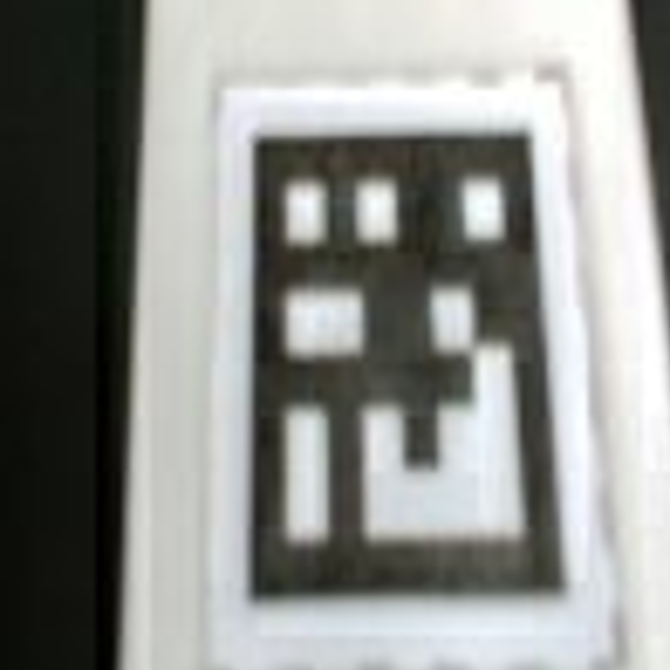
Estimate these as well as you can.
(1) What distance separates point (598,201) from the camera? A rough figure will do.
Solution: approx. 7 centimeters
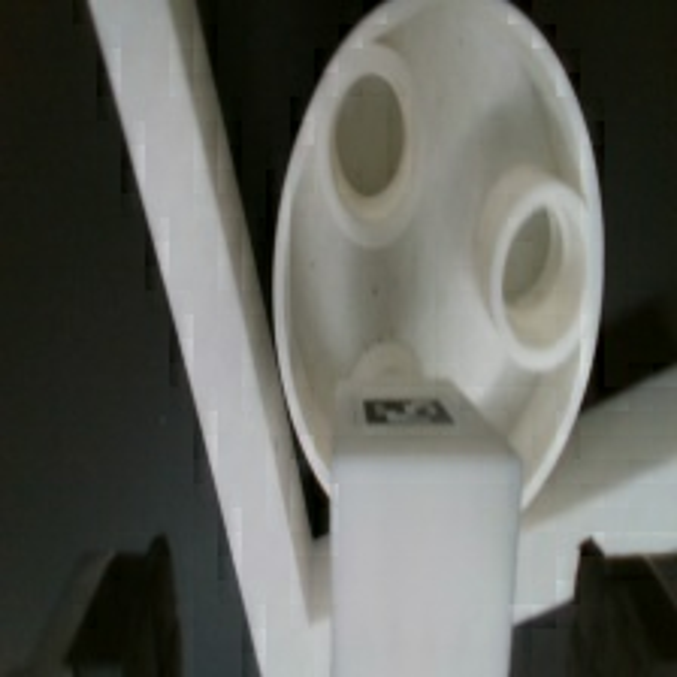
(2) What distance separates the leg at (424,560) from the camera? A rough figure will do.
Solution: approx. 9 centimeters
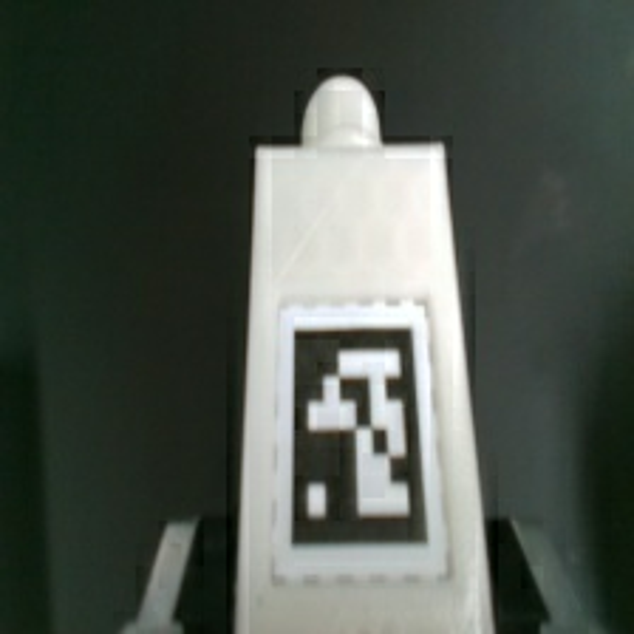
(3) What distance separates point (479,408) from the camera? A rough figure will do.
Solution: approx. 16 centimeters
